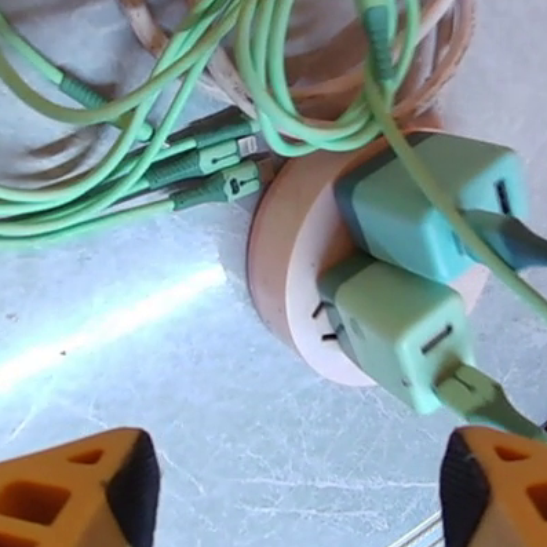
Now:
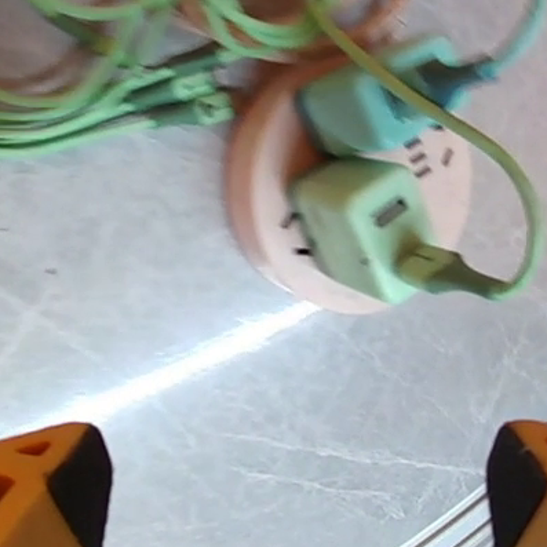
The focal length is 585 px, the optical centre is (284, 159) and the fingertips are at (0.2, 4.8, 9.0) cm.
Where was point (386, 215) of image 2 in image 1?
[433, 342]
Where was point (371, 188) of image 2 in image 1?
[424, 320]
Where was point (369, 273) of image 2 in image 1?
[409, 393]
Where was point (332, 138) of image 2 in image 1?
[377, 245]
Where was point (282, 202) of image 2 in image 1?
[314, 292]
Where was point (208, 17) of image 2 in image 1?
[250, 104]
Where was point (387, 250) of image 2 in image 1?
[429, 373]
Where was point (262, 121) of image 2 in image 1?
[301, 213]
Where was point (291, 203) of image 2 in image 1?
[323, 294]
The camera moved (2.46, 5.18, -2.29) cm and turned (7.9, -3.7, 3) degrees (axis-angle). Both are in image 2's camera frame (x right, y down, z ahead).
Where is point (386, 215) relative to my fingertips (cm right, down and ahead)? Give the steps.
In image 1: (433, 342)
Lens distortion: small
With the camera's turn undone = (433, 342) rotated by (-7.9, 3.7, -3) degrees = (496, 430)
Parallax in y = 430 - 215 = 215 px
Pixels from centre = 430 - 159 = 271 px
Depth = (focal length * move down - pixels from centre * move ahead) / parallax = (585 * 5.18 - 271 * (-2.29)) / 215 = (3030.3 - (-620.59)) / 215 = 3650.89 / 215 = 17.0 cm
Right of the camera = (x - centre x) * depth / focal length = (386 - 284) * 17.0 / 585 = 3.0 cm
Down from the camera = (y - centre y) * depth / focal length = (215 - 159) * 17.0 / 585 = 1.6 cm
Offset = (right, down, depth) - fingertips = (3.0, 1.6, 17.0) - (0.2, 4.8, 9.0) = (2.8, -3.2, 8.0) cm
Between the fingers? no
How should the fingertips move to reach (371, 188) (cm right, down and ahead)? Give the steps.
In image 1: (424, 320)
Lens distortion: small
With the camera's turn undone = (424, 320) rotated by (-7.9, 3.7, -3) degrees = (484, 406)
Parallax in y = 406 - 188 = 218 px
Pixels from centre = 406 - 159 = 247 px
Depth = (focal length * move down - pixels from centre * move ahead) / parallax = (585 * 5.18 - 247 * (-2.29)) / 218 = (3030.3 - (-565.63)) / 218 = 3595.93 / 218 = 16.5 cm
Right of the camera = (x - centre x) * depth / focal length = (371 - 284) * 16.5 / 585 = 2.5 cm
Down from the camera = (y - centre y) * depth / focal length = (188 - 159) * 16.5 / 585 = 0.8 cm
Offset = (right, down, depth) - fingertips = (2.5, 0.8, 16.5) - (0.2, 4.8, 9.0) = (2.3, -4.0, 7.5) cm
Between the fingers? no
